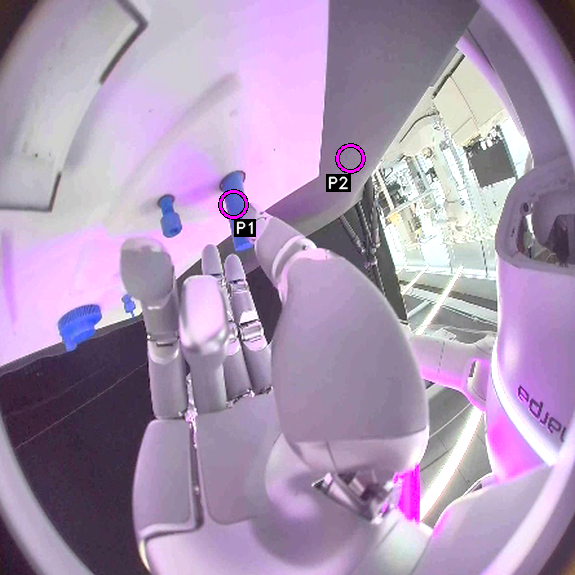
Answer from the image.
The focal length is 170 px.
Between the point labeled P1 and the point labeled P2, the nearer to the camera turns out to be the point labeled P1.
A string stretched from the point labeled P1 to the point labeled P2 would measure 18.8 centimeters.
